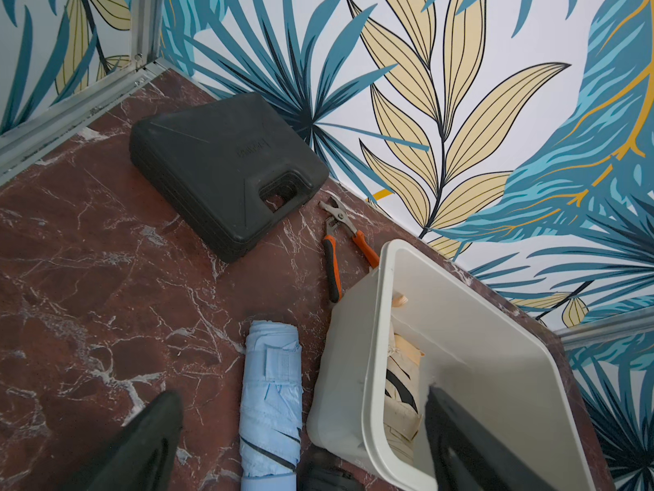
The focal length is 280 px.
how far is the tan umbrella seen at (402, 382) in front of gripper along the direction its pointing
Use m. Leave out the unit.
0.183

What is the lateral distance, with direction, from the gripper tips to the tan umbrella seen at (402, 382) (m)? Leave out the unit. Count right as positive.
0.133

